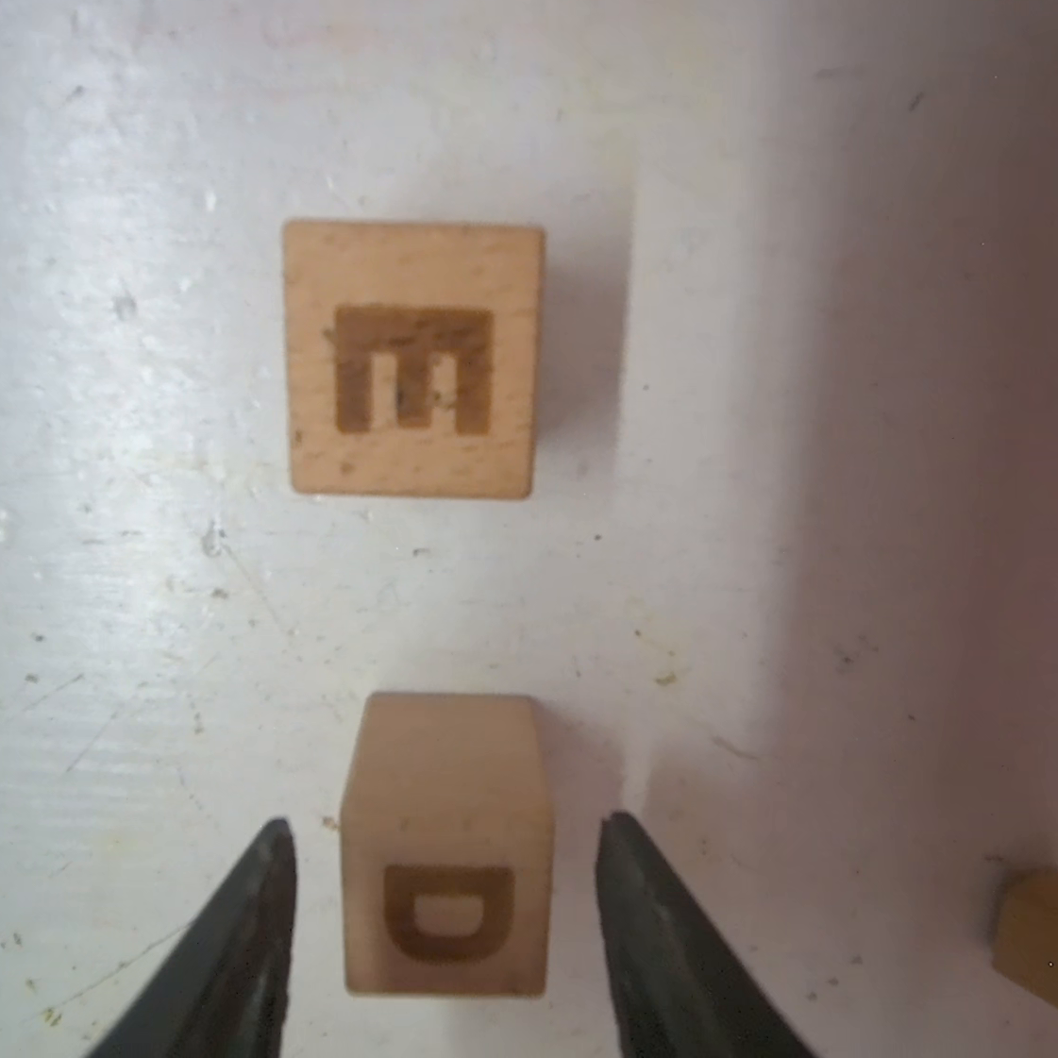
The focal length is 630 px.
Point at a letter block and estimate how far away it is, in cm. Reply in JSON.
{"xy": [444, 808], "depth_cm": 8.9}
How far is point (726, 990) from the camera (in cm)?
6.3
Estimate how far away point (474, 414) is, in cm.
7.6
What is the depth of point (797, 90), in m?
0.096
